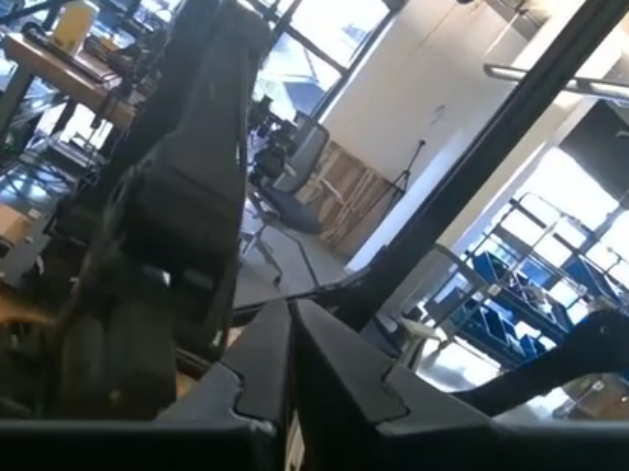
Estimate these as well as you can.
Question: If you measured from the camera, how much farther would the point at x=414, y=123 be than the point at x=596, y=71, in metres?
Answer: 0.95m

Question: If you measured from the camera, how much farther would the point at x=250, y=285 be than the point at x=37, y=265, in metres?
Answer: 2.74m

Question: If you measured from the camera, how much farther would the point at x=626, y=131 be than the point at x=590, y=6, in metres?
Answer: 4.36m

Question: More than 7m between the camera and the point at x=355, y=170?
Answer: no

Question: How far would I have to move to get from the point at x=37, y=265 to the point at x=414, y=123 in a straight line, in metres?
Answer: 4.56m

